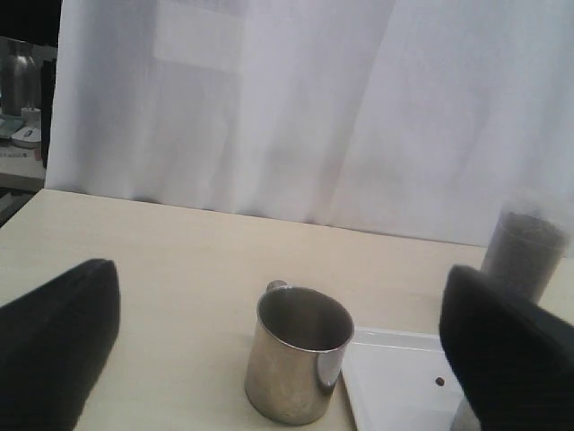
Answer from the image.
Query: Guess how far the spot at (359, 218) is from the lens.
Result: 0.737 meters from the camera.
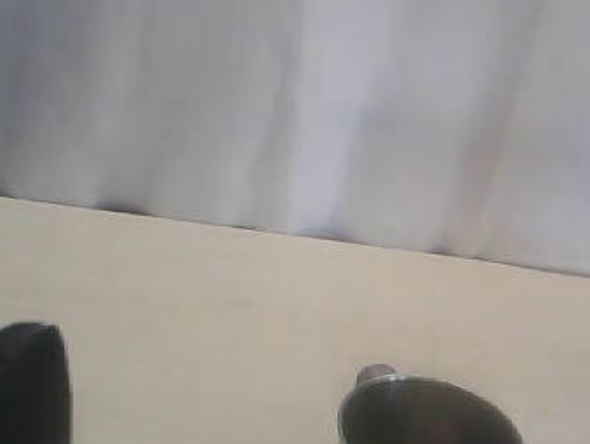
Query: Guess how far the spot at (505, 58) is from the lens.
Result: 0.652 meters from the camera.
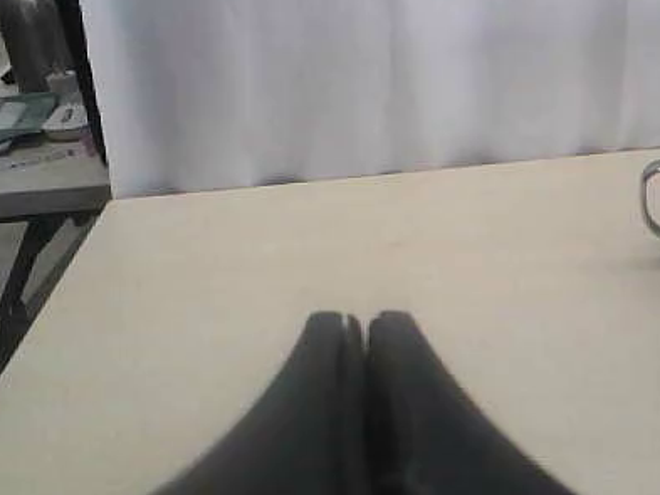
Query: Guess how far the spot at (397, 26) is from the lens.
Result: 0.628 meters from the camera.
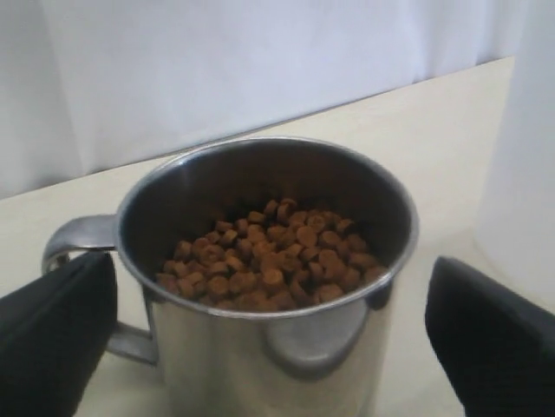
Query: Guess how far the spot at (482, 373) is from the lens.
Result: 0.093 meters from the camera.
